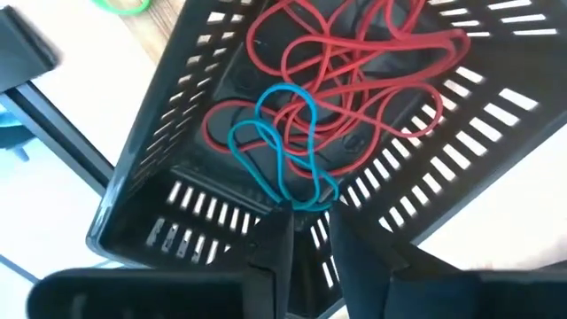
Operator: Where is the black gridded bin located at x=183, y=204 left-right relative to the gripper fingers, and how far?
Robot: Left 2.4 in
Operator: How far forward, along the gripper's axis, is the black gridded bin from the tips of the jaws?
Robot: 1.2 in
